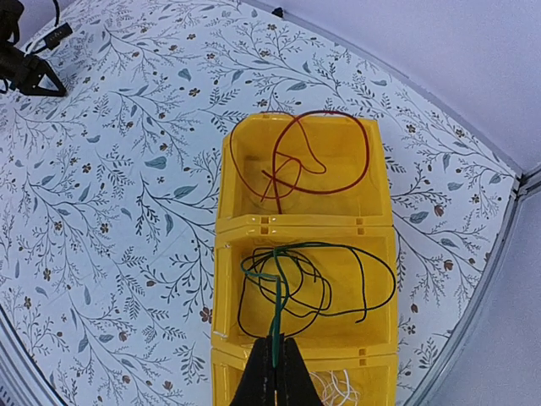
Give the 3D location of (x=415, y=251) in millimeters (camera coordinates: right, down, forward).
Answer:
(180, 62, 327)

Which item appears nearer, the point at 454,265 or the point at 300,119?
the point at 300,119

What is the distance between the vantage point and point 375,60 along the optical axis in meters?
0.428

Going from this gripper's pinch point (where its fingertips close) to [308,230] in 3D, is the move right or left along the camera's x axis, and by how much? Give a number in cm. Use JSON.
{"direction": "right", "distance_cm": 3.1}

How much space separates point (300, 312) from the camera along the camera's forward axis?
0.302m

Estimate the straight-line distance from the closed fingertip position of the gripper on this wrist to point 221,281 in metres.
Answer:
0.200

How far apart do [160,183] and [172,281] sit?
12.8cm

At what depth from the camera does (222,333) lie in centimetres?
26.3

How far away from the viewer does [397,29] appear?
0.370m

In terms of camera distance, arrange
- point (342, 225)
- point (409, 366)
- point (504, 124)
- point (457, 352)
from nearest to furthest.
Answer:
1. point (342, 225)
2. point (409, 366)
3. point (457, 352)
4. point (504, 124)

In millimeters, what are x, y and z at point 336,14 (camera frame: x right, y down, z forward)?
(114, -326, 423)

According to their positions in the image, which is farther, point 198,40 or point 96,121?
point 198,40

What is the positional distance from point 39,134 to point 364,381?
0.628 m

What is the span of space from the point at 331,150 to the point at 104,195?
1.010ft

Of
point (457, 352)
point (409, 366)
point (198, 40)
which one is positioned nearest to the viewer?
point (409, 366)

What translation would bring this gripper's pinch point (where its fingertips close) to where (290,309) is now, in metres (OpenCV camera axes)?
(0.019, 0.067, 0.211)

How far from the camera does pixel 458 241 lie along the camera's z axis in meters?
0.328

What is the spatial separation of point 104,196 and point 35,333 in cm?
23.7

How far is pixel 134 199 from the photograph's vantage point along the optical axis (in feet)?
1.158

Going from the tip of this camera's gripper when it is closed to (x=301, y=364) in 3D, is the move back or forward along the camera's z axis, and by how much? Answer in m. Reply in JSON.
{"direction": "back", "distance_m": 0.020}

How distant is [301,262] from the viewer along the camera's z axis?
318mm

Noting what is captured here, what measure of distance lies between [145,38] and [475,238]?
2.128 ft

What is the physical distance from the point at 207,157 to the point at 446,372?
448 millimetres

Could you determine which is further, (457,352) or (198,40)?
(198,40)

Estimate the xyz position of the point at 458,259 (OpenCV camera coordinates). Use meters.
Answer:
(0.247, 0.076, 0.321)

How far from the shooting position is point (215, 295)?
28.2cm

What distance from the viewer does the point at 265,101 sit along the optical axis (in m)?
0.397
